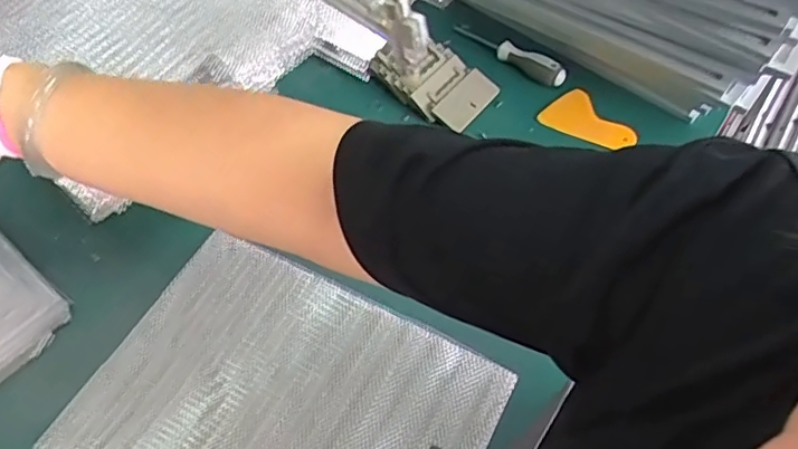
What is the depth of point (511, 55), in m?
0.763
